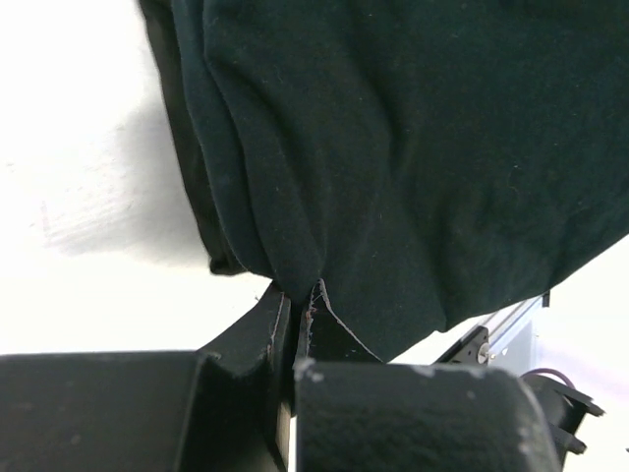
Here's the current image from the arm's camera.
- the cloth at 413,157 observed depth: 20.9 centimeters
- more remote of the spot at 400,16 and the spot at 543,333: The spot at 543,333
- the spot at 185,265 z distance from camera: 24.0 centimeters
